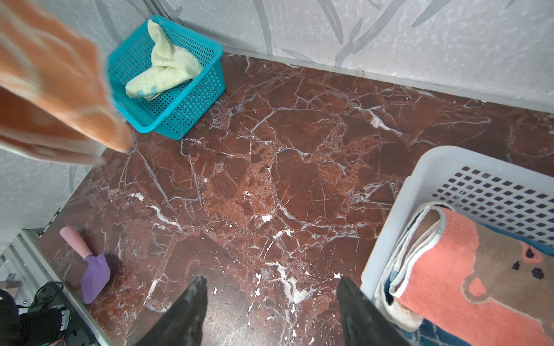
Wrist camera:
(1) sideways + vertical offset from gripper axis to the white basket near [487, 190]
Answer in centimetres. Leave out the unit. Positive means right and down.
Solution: [+29.2, +4.7]
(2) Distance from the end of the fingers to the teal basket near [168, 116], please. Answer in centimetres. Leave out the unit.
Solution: 42.7
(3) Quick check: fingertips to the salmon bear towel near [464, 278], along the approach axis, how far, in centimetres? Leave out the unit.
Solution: 9.3
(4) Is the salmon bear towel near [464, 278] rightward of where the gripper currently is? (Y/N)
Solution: Y
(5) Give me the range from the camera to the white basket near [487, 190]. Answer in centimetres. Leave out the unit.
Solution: 25.9
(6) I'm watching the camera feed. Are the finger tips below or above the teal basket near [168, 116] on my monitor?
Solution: below
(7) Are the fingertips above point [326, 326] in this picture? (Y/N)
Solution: Y
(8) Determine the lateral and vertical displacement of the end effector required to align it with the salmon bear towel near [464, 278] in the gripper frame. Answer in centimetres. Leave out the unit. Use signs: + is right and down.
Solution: [+23.7, +12.4]
